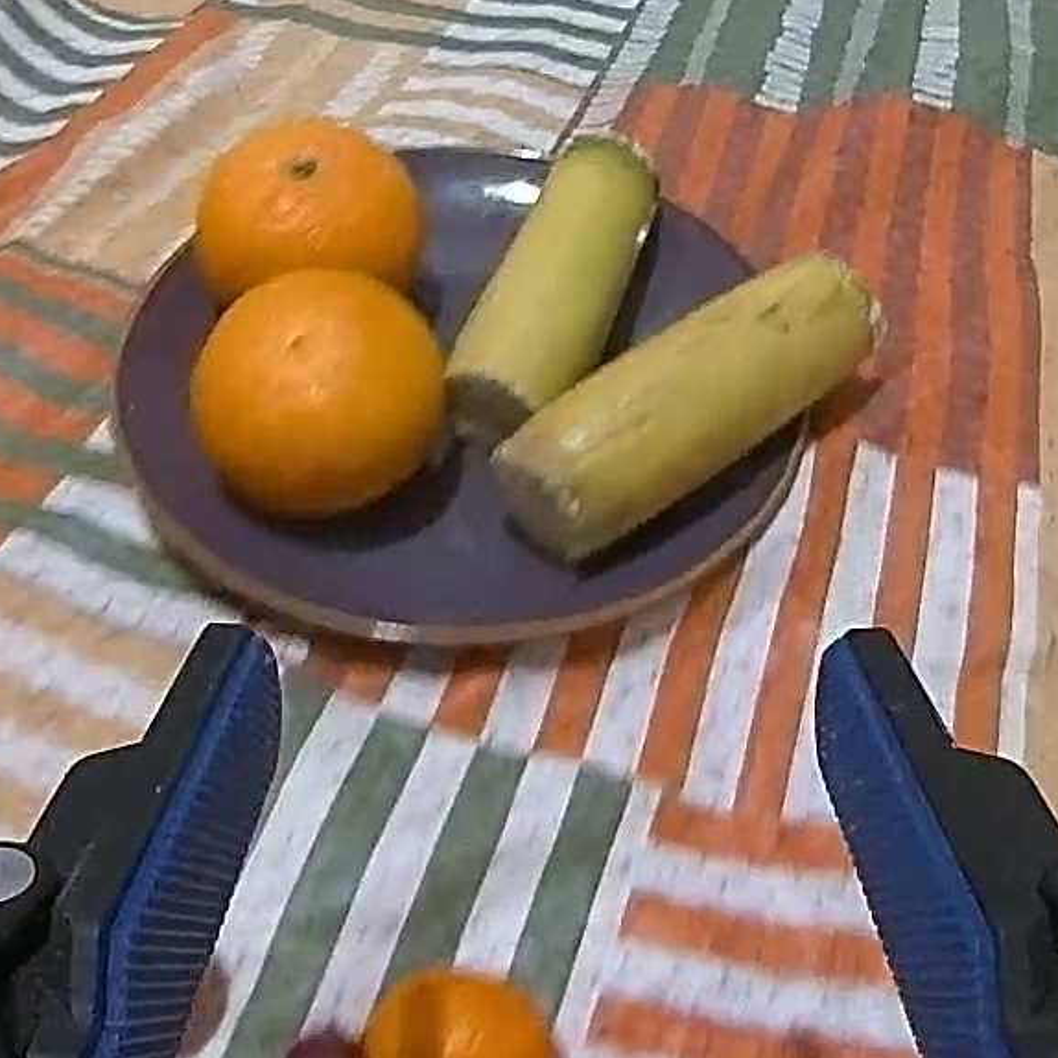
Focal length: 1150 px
> Quick check: width of the large orange at (312,391)?
6.4 cm.
> open gripper how much for the outer banana at (629,441)?
3.6 cm.
> How long is the outer banana at (629,441) please?
11.0 cm.
